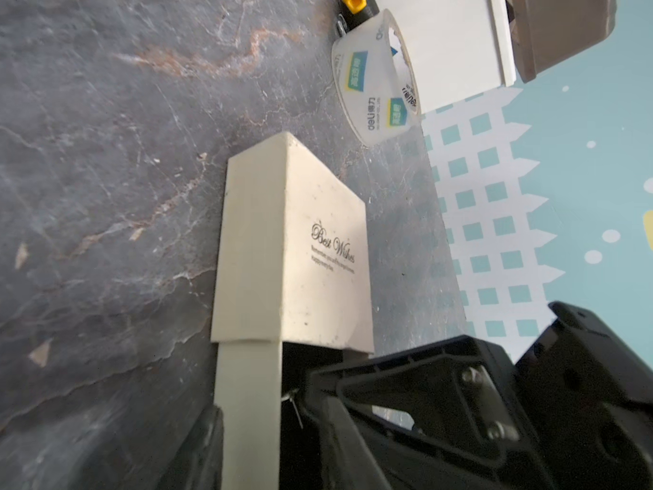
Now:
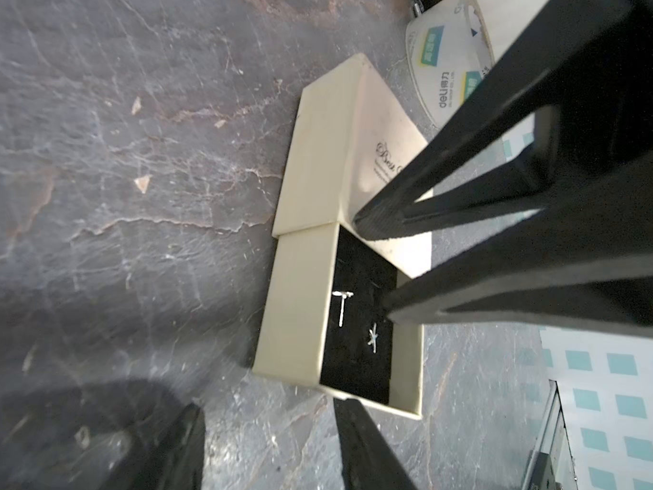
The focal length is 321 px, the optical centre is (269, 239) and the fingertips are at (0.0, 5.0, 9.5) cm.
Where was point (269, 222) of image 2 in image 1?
[206, 327]
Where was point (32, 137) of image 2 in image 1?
out of view
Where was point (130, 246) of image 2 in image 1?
[32, 442]
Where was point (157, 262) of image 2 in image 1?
[72, 444]
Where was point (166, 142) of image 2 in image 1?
[67, 287]
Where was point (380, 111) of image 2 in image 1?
[311, 189]
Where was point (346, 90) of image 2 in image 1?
[278, 173]
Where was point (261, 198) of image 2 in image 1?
[194, 304]
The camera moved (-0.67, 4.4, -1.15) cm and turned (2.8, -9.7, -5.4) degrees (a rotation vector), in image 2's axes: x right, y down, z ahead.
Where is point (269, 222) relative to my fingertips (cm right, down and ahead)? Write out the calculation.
Match in image 1: (206, 327)
Lens distortion: small
Without the rotation = (206, 327) rotated by (-2.8, 9.7, 5.4) degrees = (252, 338)
Disparity in y = 338 - 222 = 116 px
Pixels from centre = 338 - 239 = 99 px
Depth = (focal length × move down - pixels from centre × move ahead) / disparity = (321 × 4.4 - 99 × (-1.15)) / 116 = (1412.4 - (-113.85)) / 116 = 1526.25 / 116 = 13.2 cm
Right of the camera = (x - centre x) × depth / focal length = (269 - 269) × 13.2 / 321 = 0.0 cm
Down from the camera = (y - centre y) × depth / focal length = (222 - 239) × 13.2 / 321 = -0.7 cm
Offset = (right, down, depth) - fingertips = (0.0, -0.7, 13.2) - (0.0, 5.0, 9.5) = (0.0, -5.7, 3.7) cm
Would closing now pinch that exact spot? no
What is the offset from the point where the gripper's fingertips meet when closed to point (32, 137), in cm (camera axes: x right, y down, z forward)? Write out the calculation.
Match in image 1: out of view, so can't triangulate
Estimated depth ≈ 8.4 cm
Right of the camera ≈ -6.2 cm
Down from the camera ≈ -2.5 cm
Offset = (right, down, depth) - fingertips = (-6.2, -2.5, 8.4) - (0.0, 5.0, 9.5) = (-6.2, -7.5, -1.1) cm
Would closing now pinch that exact spot? no
